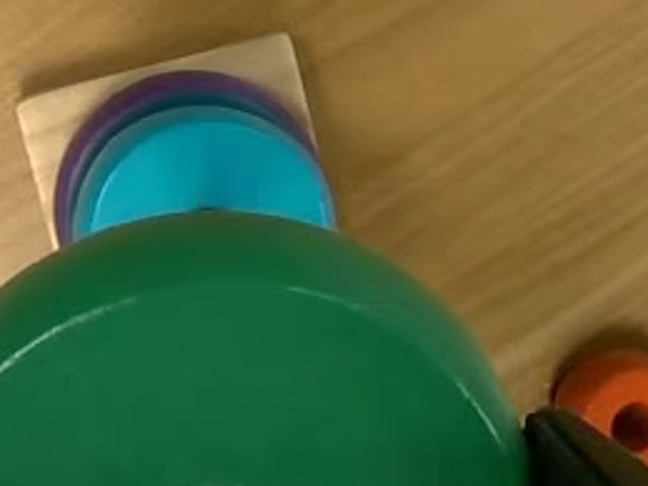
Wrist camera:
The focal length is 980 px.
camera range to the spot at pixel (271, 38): 0.287 meters
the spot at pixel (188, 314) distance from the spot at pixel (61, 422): 0.013 meters
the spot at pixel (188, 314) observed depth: 0.072 meters
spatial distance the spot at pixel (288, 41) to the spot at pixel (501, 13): 0.078 meters
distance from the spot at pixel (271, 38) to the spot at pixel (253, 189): 0.062 meters
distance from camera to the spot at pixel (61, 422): 0.073 meters
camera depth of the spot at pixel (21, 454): 0.073 meters
